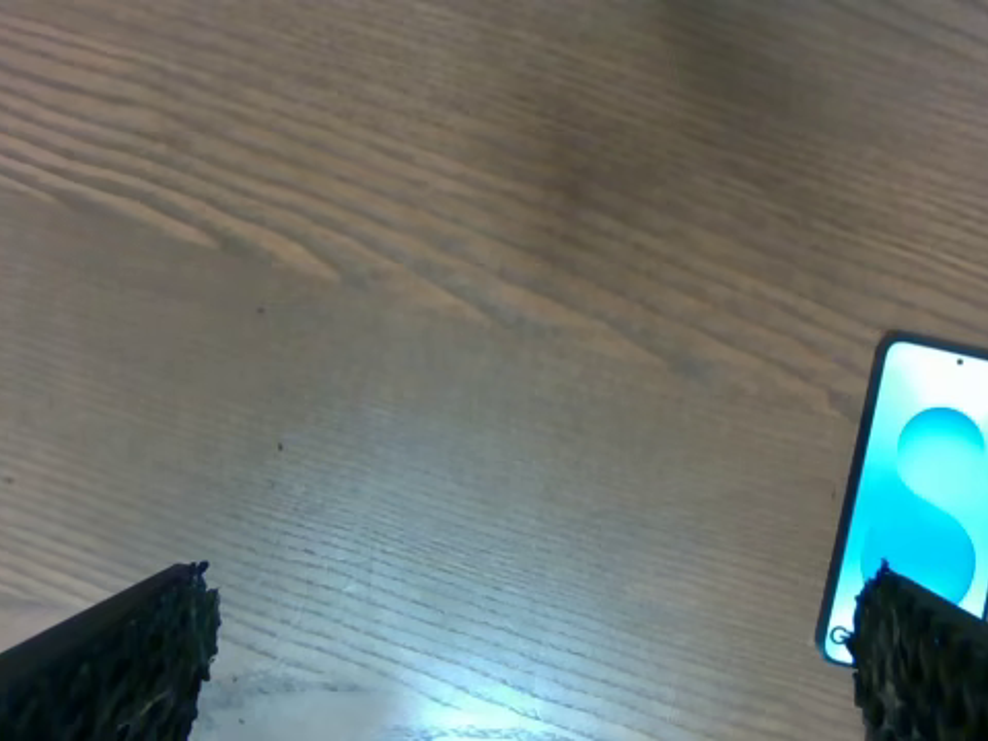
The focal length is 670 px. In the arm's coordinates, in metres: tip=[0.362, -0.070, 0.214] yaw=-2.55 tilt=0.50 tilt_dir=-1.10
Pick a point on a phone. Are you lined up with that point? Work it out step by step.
Phone: at (927, 503)
Where the gripper would land: (507, 463)
Offset right in the image ≈ 0.200 m
Offset up in the image ≈ -0.018 m
Image right, in the arm's axes = (cos(yaw), sin(yaw)) = (cos(-2.55), sin(-2.55)) = (-0.830, -0.558)
Image up, in the arm's axes = (-sin(yaw), cos(yaw)) = (0.558, -0.830)
Move = offset right × image right + offset up × image up = 0.200 × (-0.830, -0.558) + (-0.018) × (0.558, -0.830) = (-0.176, -0.097) m
Target = tip + move = (0.362, -0.070) + (-0.176, -0.097) = (0.186, -0.167) m
Length of the move = √((-0.176)² + (-0.097)²) = 0.201 m
Lined up (within 0.02 m)? 0.201 ≥ 0.02, so no
